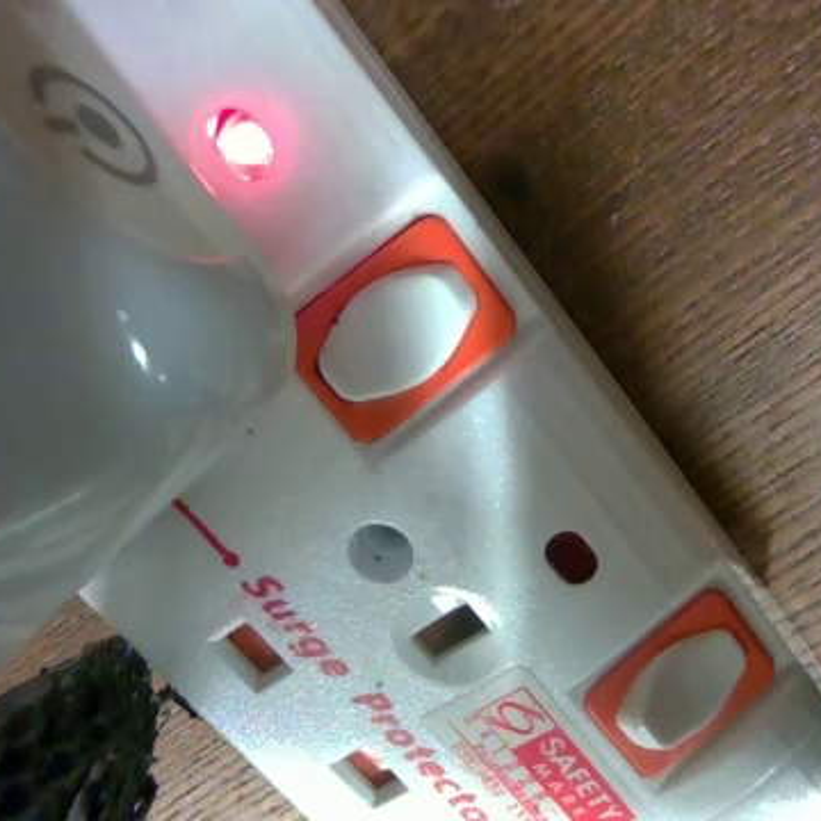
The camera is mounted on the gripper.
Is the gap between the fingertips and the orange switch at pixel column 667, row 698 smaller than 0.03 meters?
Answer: Yes.
